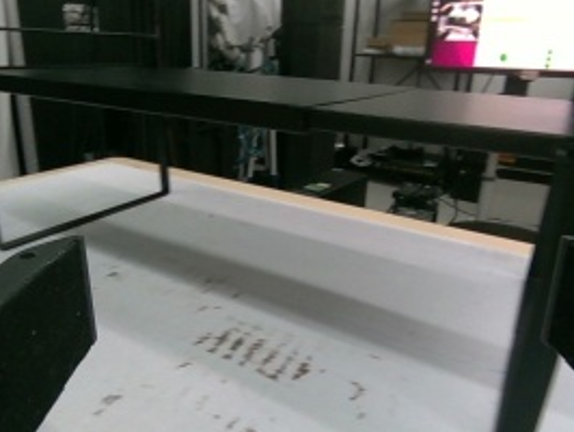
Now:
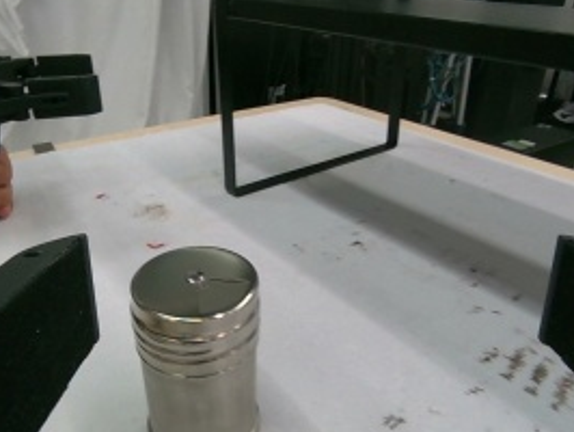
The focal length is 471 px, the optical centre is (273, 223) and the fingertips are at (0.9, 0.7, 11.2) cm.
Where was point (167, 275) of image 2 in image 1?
out of view
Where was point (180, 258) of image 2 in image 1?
out of view
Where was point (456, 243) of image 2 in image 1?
[199, 262]
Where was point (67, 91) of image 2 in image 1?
out of view
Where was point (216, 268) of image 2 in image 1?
out of view
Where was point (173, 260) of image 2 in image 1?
out of view
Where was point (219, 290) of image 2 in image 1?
out of view
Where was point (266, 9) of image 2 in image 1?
[2, 81]
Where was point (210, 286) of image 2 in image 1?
out of view
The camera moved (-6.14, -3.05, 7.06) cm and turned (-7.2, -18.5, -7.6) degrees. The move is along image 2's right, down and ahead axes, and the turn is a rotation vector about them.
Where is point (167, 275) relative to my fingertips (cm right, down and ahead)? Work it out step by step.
Same point in image 1: out of view, so can't triangulate
Depth ≈ 15.1 cm
Right of the camera = (x - centre x) × depth / focal length = (167 - 273) × 15.1 / 471 = -3.4 cm
Down from the camera = (y - centre y) × depth / focal length = (275 - 223) × 15.1 / 471 = 1.7 cm
Offset = (right, down, depth) - fingertips = (-3.4, 1.7, 15.1) - (0.9, 0.7, 11.2) = (-4.3, 1.0, 3.9) cm
If I closed now, would that point be between the fingertips? no
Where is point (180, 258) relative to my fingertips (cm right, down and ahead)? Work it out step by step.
Same point in image 1: out of view, so can't triangulate
Depth ≈ 15.9 cm
Right of the camera = (x - centre x) × depth / focal length = (180 - 273) × 15.9 / 471 = -3.1 cm
Down from the camera = (y - centre y) × depth / focal length = (258 - 223) × 15.9 / 471 = 1.2 cm
Offset = (right, down, depth) - fingertips = (-3.1, 1.2, 15.9) - (0.9, 0.7, 11.2) = (-4.0, 0.5, 4.7) cm
If I closed now, would that point be between the fingertips? no
